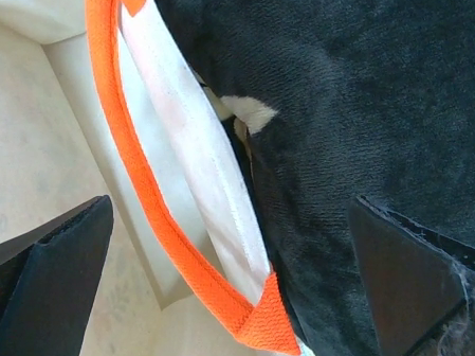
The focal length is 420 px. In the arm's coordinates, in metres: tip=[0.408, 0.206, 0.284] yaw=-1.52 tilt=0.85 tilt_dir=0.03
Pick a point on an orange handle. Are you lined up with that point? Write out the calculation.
Orange handle: pixel (262, 327)
Where the gripper would land if lowered vertically: (229, 193)
Error right in the image: about 0.013 m
Error up in the image: about -0.057 m
Image right, in the arm's axes = (cos(yaw), sin(yaw)) = (cos(-1.52), sin(-1.52)) = (0.051, -0.999)
Image up, in the arm's axes = (-sin(yaw), cos(yaw)) = (0.999, 0.051)
Move = error right * image right + error up * image up = 0.013 * (0.051, -0.999) + (-0.057) * (0.999, 0.051) = (-0.056, -0.016) m
New position = tip + move = (0.408, 0.206) + (-0.056, -0.016) = (0.352, 0.190) m
Length of the move = sqrt((-0.056)^2 + (-0.016)^2) = 0.058 m
Lined up (within 0.02 m)? 0.058 >= 0.02, so no
